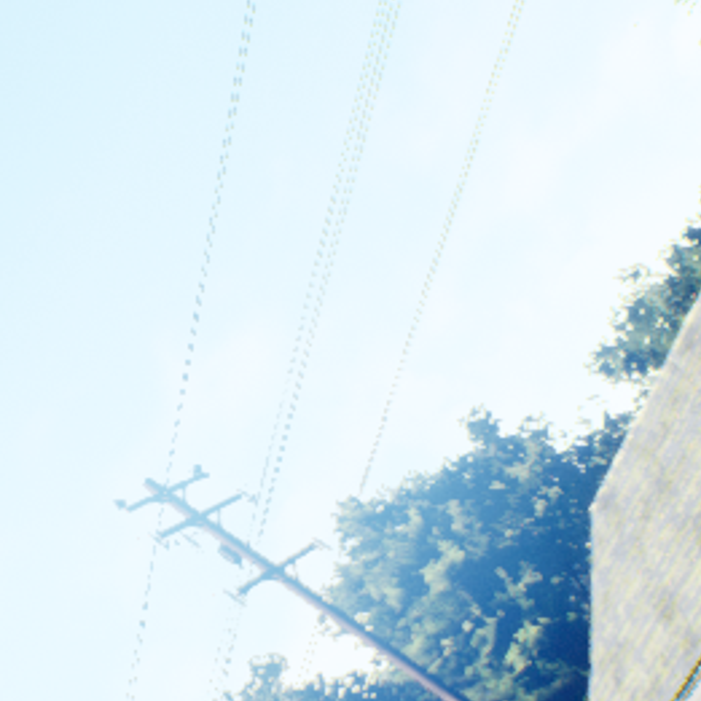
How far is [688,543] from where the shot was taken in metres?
22.2

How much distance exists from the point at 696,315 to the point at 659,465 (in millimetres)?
3915

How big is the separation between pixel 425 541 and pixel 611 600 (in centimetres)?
3156

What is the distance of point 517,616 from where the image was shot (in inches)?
2067

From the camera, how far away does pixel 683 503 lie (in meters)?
22.9

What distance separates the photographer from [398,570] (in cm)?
5629

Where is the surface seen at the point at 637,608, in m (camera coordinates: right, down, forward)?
(7.19, 6.90, 23.52)

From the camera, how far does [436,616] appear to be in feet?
181

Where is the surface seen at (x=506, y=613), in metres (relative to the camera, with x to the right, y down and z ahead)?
(8.89, 16.06, 52.36)

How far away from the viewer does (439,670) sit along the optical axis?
53.2m

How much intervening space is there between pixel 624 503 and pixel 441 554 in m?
30.6

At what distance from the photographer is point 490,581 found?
180 ft

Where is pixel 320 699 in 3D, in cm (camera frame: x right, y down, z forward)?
(-238, 2785, 6557)

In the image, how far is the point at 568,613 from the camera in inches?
1952

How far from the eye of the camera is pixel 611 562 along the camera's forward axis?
25.4 metres
